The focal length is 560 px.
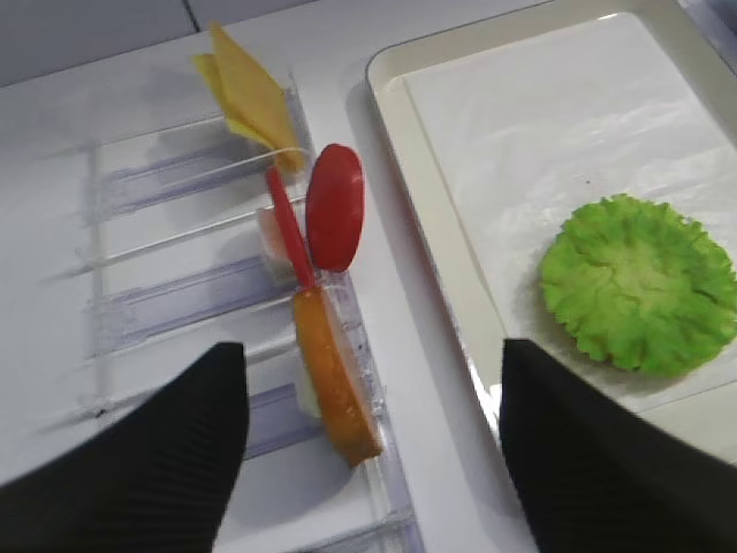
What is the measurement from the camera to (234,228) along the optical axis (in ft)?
1.389

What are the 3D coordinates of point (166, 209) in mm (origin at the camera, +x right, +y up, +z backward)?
(-157, 32, -438)

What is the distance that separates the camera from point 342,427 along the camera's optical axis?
0.863ft

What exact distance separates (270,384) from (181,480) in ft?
0.947

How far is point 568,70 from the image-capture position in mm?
454

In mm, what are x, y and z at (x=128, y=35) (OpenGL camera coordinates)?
(-215, 191, -506)

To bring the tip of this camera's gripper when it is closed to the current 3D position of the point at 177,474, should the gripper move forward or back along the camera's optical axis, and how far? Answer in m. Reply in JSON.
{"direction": "back", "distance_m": 0.038}

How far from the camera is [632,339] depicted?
33.1 centimetres

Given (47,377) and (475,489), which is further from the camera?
(47,377)

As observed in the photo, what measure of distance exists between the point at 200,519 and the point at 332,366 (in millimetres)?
174

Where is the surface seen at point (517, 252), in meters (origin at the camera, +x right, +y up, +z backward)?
(0.101, -0.002, -0.387)

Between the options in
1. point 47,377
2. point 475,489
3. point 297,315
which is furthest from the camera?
point 47,377

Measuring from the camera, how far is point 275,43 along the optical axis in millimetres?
506

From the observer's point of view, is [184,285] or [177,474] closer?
[177,474]

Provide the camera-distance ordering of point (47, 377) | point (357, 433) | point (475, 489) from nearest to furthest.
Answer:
point (357, 433) → point (475, 489) → point (47, 377)

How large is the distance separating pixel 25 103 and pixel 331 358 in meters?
0.414

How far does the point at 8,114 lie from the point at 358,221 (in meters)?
0.366

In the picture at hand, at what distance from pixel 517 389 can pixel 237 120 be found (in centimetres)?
30.4

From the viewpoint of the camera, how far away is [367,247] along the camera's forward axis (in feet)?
1.329

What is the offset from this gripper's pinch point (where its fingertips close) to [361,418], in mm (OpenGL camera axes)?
(-5, -51, -145)

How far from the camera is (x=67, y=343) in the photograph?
15.52 inches

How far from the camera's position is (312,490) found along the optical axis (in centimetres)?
33.5

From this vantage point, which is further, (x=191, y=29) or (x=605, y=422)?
(x=191, y=29)

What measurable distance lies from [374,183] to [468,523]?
9.36 inches

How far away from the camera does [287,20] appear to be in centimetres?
51.8

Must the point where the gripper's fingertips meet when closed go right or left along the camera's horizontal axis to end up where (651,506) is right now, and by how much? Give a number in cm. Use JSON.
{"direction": "right", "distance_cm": 2.9}

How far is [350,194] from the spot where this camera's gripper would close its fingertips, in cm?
23.0
